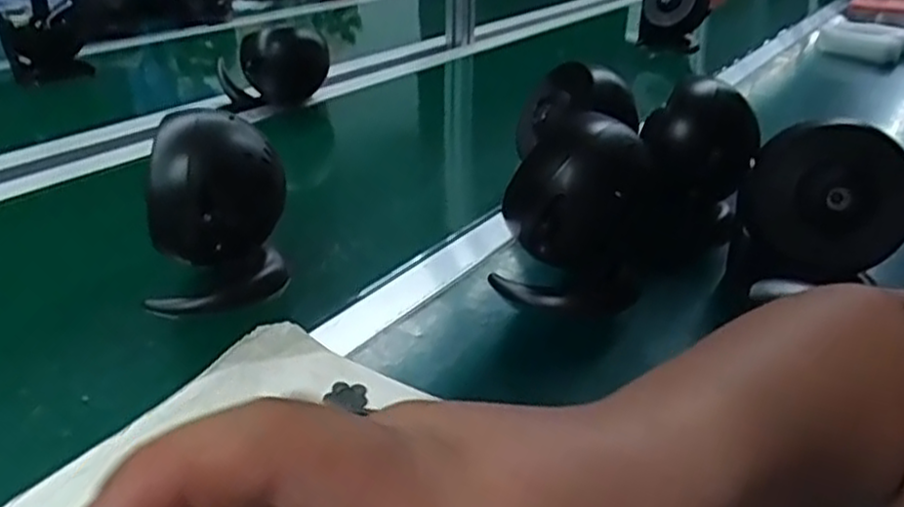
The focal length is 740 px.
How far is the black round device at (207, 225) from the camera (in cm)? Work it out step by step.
Endpoints: (215, 109), (215, 312)
True size ≈ 15.2 cm
Size in the image = 312 - 109 = 203 px
Depth = focal length × true size / size in the image = 740 × 15.2 / 203 = 55.4 cm
